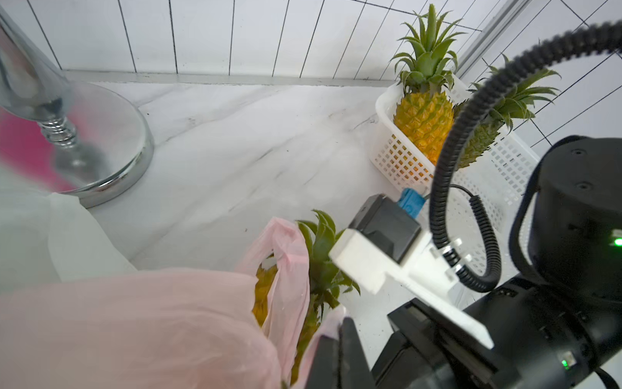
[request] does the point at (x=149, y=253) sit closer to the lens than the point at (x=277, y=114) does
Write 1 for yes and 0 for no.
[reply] 1
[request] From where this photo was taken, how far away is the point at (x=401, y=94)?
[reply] 15.1 in
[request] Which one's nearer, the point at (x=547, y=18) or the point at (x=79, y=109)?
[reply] the point at (x=79, y=109)
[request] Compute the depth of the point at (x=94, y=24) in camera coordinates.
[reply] 13.2 in
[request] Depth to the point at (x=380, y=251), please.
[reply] 5.2 in
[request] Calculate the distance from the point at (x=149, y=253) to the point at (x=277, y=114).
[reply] 9.8 in
